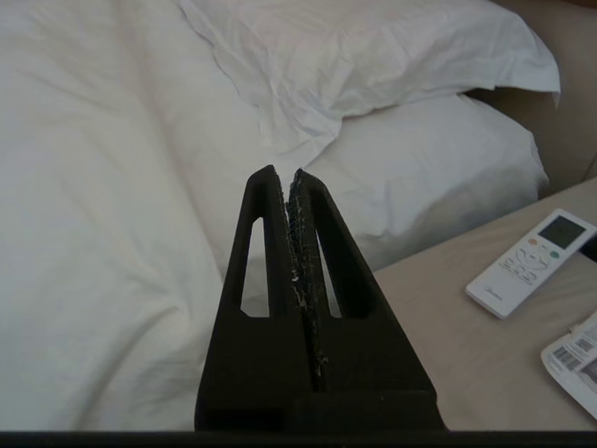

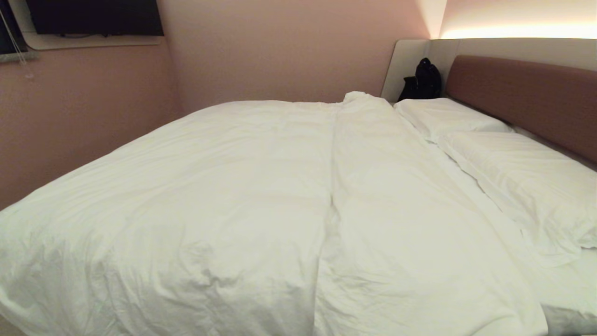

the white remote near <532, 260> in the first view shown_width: 0.053m
